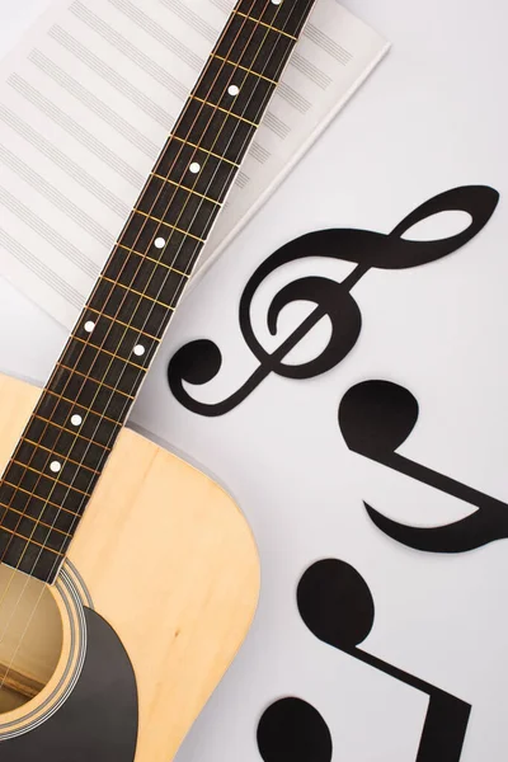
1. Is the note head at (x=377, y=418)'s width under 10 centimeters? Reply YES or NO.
YES
